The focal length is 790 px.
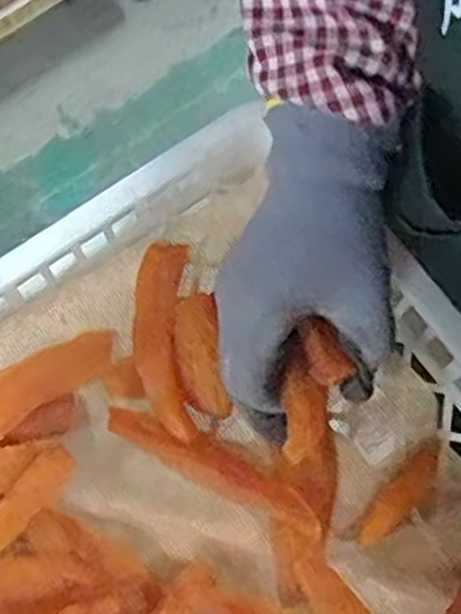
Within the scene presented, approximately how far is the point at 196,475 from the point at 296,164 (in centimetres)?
17.7

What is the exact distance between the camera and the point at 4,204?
53.26 inches

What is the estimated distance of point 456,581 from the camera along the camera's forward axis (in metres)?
0.436

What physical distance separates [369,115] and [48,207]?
107.1cm

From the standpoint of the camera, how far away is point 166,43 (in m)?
1.451

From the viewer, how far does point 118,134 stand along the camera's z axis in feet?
4.569

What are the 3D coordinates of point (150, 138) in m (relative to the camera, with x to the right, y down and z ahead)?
(-0.144, -0.302, 1.397)

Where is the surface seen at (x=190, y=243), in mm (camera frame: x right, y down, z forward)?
(-26, -41, 500)

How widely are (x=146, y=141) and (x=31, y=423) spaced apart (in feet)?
3.318

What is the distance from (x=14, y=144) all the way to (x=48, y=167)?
3.74 inches

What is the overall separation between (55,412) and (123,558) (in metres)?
0.090

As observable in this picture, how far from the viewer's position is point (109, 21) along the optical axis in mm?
1441

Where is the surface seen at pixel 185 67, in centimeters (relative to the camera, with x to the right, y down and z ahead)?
(-8.3, -43.4, 141.7)

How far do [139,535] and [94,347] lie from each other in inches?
4.41

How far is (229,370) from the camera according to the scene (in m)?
0.391

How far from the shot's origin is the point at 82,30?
4.699 feet

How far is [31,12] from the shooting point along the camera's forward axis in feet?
4.168

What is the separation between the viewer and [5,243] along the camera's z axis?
1341 mm
